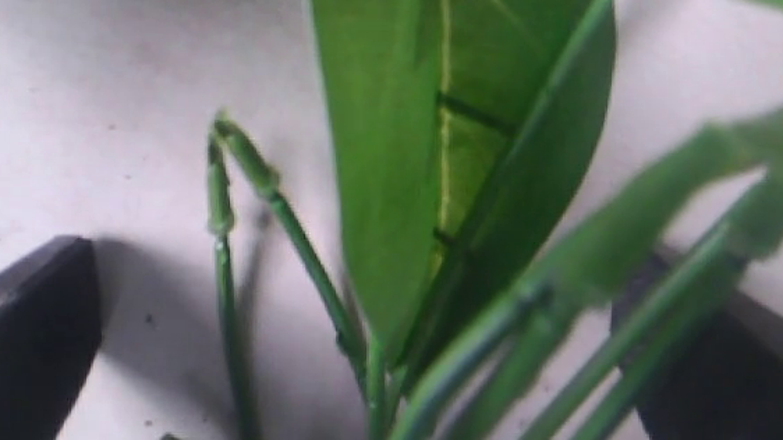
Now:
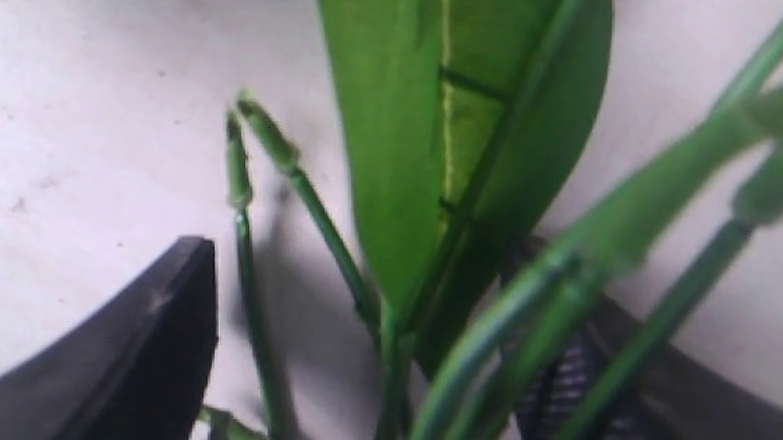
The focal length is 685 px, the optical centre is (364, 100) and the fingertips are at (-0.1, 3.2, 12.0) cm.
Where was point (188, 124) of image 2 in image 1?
[140, 178]
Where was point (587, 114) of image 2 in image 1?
[587, 149]
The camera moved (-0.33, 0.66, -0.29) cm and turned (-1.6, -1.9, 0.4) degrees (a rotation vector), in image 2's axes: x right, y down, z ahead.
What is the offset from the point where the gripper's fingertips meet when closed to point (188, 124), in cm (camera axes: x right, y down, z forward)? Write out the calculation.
Match in image 1: (140, 178)
Lens distortion: small
Corrected for the turn = (140, 178) rotated by (1.6, 1.9, -0.4) degrees = (166, 159)
Parallax in y = 159 − 124 = 35 px
Pixels from centre = 159 − 100 = 59 px
Depth = (focal length × move down − pixels from centre × move ahead) / parallax = (685 × 0.66 − 59 × (-0.29)) / 35 = (452.1 − (-17.11)) / 35 = 469.21 / 35 = 13.4 cm
Right of the camera = (x − centre x) × depth / focal length = (188 − 364) × 13.4 / 685 = -3.4 cm
Down from the camera = (y − centre y) × depth / focal length = (124 − 100) × 13.4 / 685 = 0.5 cm
From the fingertips = (right, down, depth) − fingertips = (-3.4, 0.5, 13.4) − (-0.1, 3.2, 12.0) = (-3.3, -2.7, 1.4) cm
Between the fingers? no
